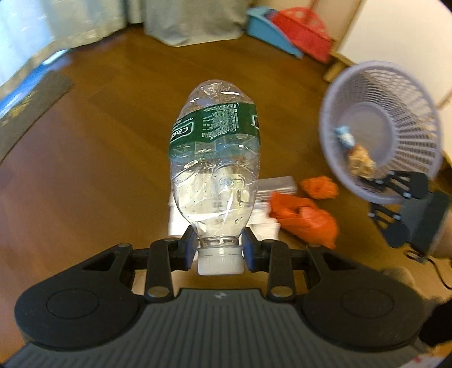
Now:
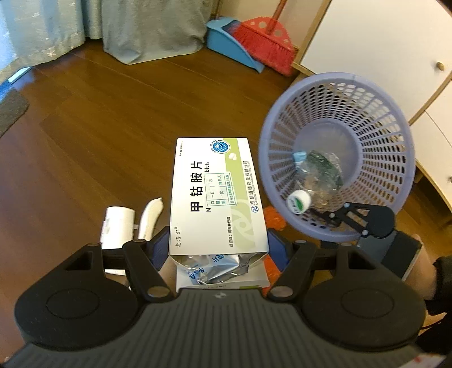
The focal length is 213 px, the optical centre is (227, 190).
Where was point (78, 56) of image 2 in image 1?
[119, 39]
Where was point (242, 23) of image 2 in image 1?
[279, 12]
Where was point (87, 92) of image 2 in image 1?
[137, 70]
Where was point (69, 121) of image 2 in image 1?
[121, 95]
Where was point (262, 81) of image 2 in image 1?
[300, 66]
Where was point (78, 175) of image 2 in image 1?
[135, 143]
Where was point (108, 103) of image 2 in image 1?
[160, 80]
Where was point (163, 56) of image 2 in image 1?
[208, 40]
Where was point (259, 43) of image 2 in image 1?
[297, 31]
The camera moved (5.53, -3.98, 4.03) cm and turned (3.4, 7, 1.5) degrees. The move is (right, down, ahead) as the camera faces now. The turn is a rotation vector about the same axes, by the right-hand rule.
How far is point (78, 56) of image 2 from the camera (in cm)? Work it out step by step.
Match in image 1: (119, 39)
Lens distortion: too large to triangulate
Estimated depth: about 50.9 cm
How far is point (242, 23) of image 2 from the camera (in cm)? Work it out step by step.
Match in image 1: (279, 12)
Lens distortion: too large to triangulate
Estimated depth: about 59.7 cm
